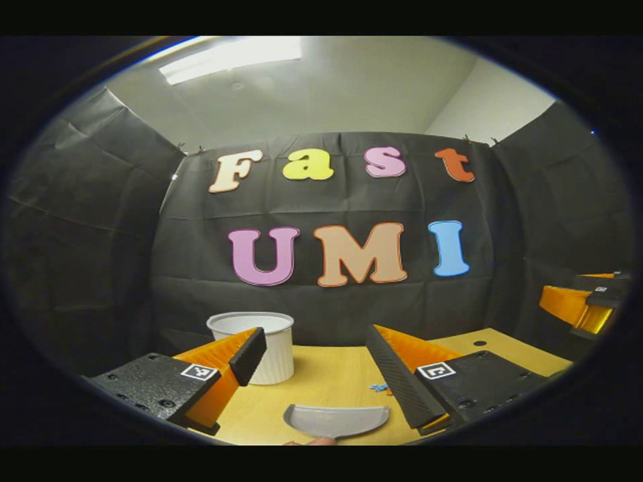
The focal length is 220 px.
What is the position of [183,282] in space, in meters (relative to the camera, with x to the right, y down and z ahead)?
(-0.559, 0.193, 0.717)

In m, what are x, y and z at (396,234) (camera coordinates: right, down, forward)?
(0.256, -0.025, 0.688)

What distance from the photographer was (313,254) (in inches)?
27.54

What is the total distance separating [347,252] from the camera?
0.69 meters

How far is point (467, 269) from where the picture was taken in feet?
2.10

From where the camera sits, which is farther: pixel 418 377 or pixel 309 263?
pixel 309 263

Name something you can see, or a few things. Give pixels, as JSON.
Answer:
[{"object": "wooden worktop", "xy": [330, 381]}, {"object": "white ribbed garbage bin", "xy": [278, 353]}, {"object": "grey dustpan", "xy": [335, 420]}]

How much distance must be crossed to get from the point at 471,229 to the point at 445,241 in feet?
0.47

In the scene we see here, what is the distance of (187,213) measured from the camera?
775 mm

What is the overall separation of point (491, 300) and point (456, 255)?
286mm

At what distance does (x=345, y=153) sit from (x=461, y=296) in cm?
75.7

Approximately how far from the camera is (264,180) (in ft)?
2.53

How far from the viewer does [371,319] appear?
2.120ft

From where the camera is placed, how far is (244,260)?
0.72 metres

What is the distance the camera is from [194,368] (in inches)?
2.52

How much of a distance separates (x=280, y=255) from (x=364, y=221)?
31.5cm

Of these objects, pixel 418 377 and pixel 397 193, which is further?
pixel 397 193
